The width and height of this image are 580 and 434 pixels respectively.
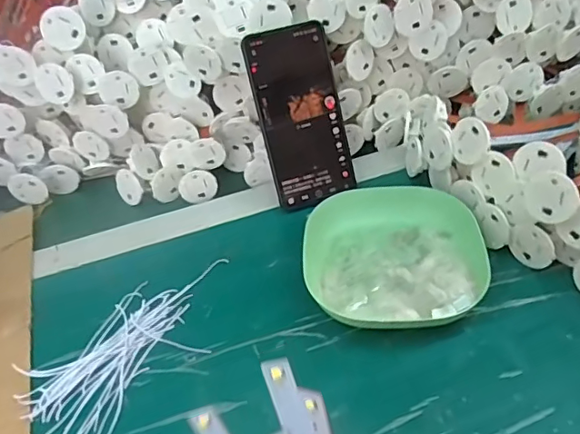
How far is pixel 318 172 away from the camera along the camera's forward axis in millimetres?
493

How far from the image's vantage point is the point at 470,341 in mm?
384

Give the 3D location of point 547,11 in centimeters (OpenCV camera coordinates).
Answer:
(25.0, -20.0, 50.0)

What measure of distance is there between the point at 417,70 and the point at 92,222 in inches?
14.73

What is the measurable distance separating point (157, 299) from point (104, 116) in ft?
0.65

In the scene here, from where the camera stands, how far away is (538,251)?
1.349 ft

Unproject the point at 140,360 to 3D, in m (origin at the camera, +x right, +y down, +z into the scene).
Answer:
(-0.115, 0.110, 0.395)

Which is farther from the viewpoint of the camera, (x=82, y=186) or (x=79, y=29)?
(x=82, y=186)

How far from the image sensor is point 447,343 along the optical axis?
0.38 m

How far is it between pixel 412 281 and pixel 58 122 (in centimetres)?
40.1

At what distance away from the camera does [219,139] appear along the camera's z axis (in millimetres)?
539

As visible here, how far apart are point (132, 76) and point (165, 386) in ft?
0.98

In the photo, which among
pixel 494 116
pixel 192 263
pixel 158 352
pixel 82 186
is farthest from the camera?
pixel 82 186

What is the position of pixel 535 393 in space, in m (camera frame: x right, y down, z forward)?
(0.167, 0.120, 0.351)

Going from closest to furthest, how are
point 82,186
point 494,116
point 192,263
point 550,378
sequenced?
point 550,378 < point 192,263 < point 494,116 < point 82,186

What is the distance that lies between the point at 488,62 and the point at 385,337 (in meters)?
0.30

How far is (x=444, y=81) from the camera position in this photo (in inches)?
20.72

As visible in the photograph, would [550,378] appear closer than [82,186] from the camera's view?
Yes

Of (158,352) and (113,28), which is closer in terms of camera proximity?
(158,352)

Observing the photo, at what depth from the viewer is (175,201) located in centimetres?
53.9

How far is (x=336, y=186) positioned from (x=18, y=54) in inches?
12.67

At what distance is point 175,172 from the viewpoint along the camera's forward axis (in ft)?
1.77

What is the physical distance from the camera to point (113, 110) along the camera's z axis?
506 millimetres
